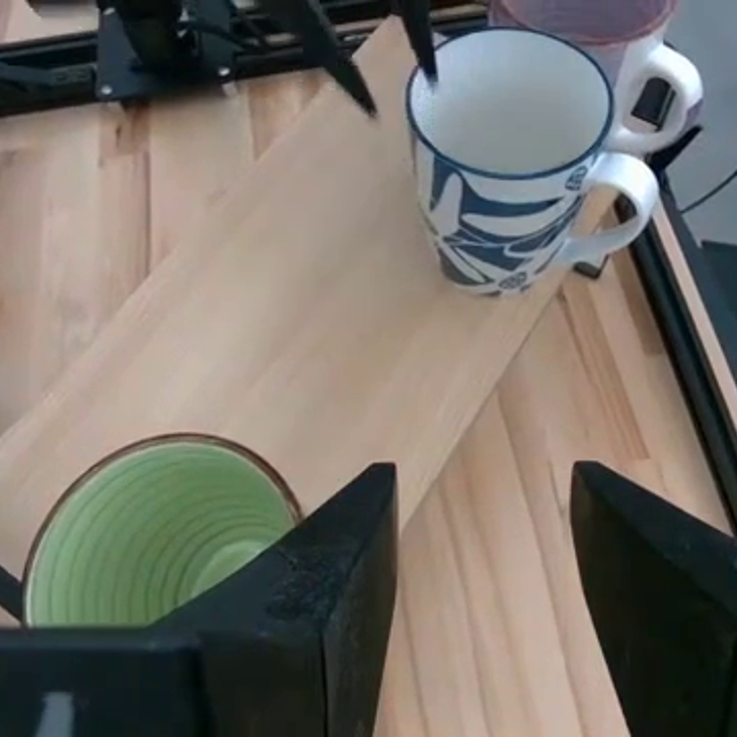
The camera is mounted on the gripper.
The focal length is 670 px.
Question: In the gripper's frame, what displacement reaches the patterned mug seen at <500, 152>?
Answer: 0.7 inches to the right; 1.7 inches up; 7.4 inches forward.

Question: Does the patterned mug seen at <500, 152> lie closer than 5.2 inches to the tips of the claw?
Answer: No.

